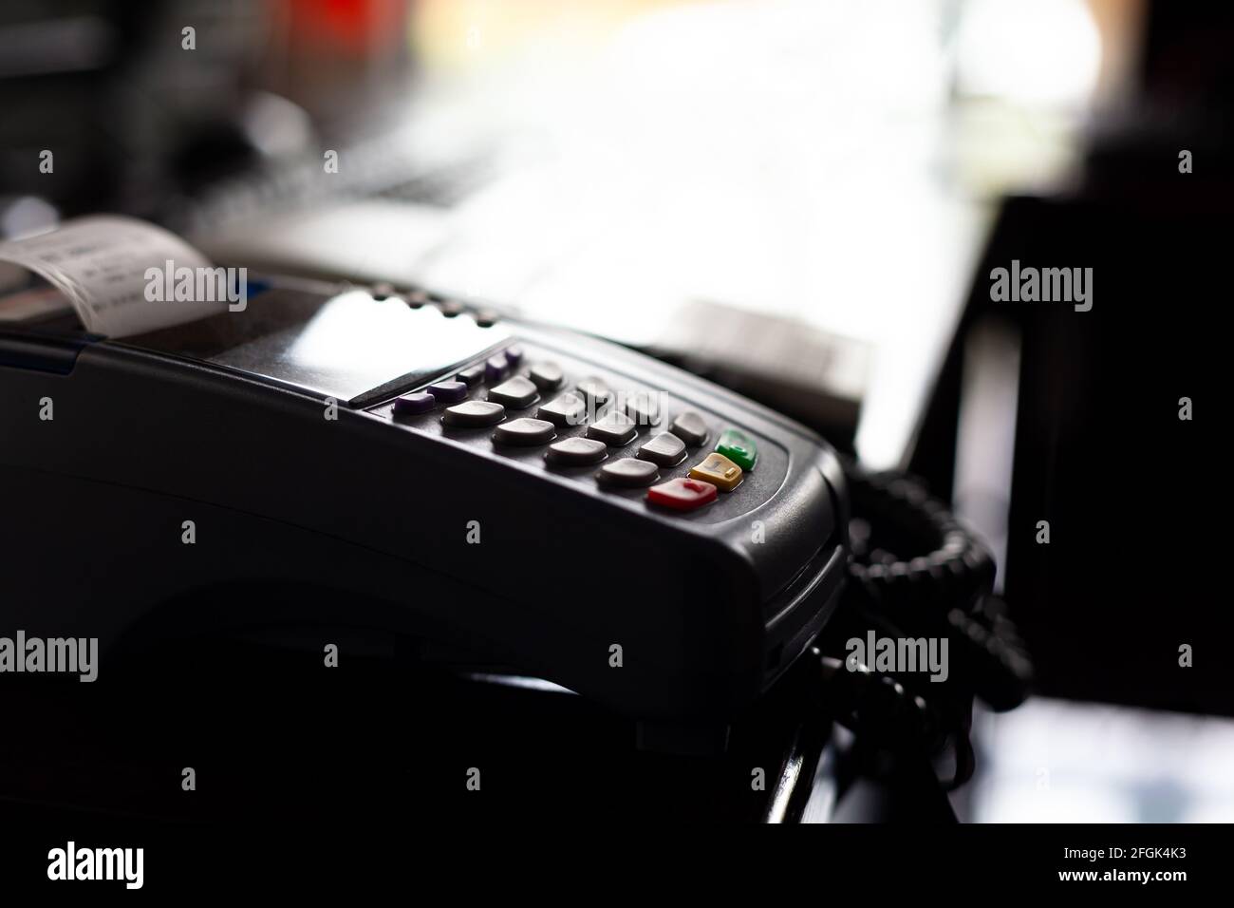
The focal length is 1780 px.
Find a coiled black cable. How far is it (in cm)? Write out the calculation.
Location: (918, 602)
Edge pixels: (891, 473), (953, 782)
Size in the image = √((953 - 891)² + (782 - 473)²) = 315 px
Real size ≈ 9.0 cm
Distance from the camera = focal length × real size / size in the image = 1780 × 9.0 / 315 = 50.9 cm
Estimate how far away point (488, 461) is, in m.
0.420
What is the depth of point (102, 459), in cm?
44.3
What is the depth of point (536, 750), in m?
0.439
